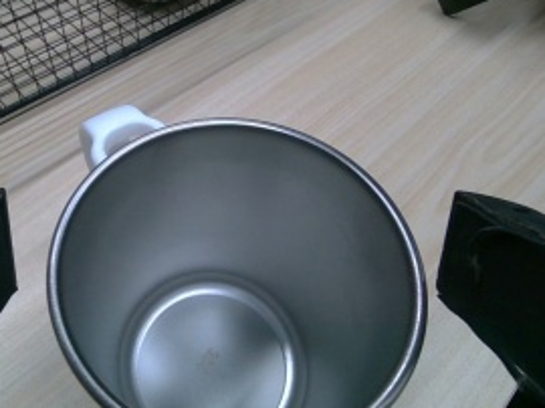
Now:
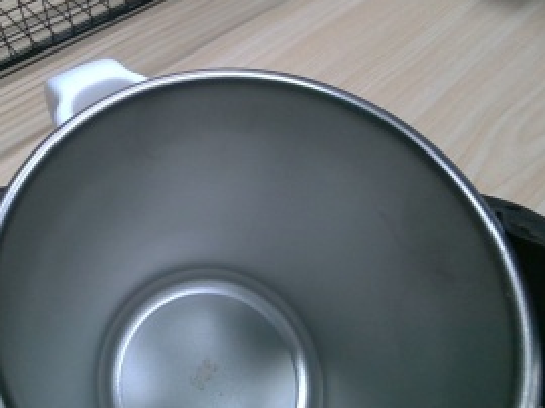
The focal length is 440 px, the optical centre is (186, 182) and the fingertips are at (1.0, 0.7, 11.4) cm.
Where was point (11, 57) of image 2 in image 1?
[38, 92]
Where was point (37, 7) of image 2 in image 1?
[61, 47]
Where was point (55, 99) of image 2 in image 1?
[89, 140]
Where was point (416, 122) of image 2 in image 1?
[394, 145]
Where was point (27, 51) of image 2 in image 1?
[52, 86]
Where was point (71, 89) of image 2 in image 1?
[102, 132]
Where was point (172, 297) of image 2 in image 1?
[182, 297]
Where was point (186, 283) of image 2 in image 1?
[194, 285]
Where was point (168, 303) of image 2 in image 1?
[179, 302]
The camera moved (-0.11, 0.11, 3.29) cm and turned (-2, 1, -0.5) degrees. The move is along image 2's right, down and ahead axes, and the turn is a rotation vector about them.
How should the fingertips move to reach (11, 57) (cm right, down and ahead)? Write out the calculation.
Same point in image 1: (38, 92)
Lens distortion: small, but the point shifts too little to triangulate reliably
Depth by eye ≈ 24.0 cm
Right of the camera = (x − centre x) × depth / focal length = (11 − 186) × 24.0 / 440 = -9.5 cm
Down from the camera = (y − centre y) × depth / focal length = (57 − 182) × 24.0 / 440 = -6.8 cm
From the fingertips = (right, down, depth) − fingertips = (-9.5, -6.8, 24.0) − (1.0, 0.7, 11.4) = (-10.5, -7.5, 12.6) cm
Would the fingertips close on that exact spot? no
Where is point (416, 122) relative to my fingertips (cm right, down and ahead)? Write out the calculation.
Same point in image 1: (394, 145)
Lens distortion: small
Without the rotation = (394, 145) rotated by (2, -1, 0.5) degrees = (386, 132)
Disparity in x = 386 − 416 = -30 px
Pixels from centre = 386 − 186 = 200 px
Depth = (focal length × move right − pixels from centre × move ahead) / disparity = (440 × (-0.11) − 200 × 3.29) / (-30) = (-48.4 − 658) / (-30) = -706.4 / (-30) = 23.5 cm
Right of the camera = (x − centre x) × depth / focal length = (416 − 186) × 23.5 / 440 = 12.3 cm
Down from the camera = (y − centre y) × depth / focal length = (122 − 182) × 23.5 / 440 = -3.2 cm
From the fingertips = (right, down, depth) − fingertips = (12.3, -3.2, 23.5) − (1.0, 0.7, 11.4) = (11.3, -3.9, 12.1) cm
Would the fingertips close on that exact spot? no
